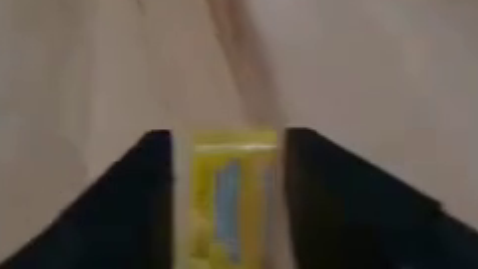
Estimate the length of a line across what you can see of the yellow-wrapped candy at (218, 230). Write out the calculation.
Real size ≈ 1.5 cm
Edge pixels: (190, 229), (266, 232)
Size in the image = √((266 − 190)² + (232 − 229)²) = 76 px
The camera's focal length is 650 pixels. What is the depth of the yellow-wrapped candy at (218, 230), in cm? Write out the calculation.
Distance from the camera = focal length × real size / size in the image = 650 × 1.5 / 76 = 12.8 cm
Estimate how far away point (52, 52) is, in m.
0.22
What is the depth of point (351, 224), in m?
0.07
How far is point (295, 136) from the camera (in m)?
0.10
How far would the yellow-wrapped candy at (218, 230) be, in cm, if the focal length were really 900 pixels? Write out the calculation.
Distance from the camera = focal length × real size / size in the image = 900 × 1.5 / 76 = 17.8 cm
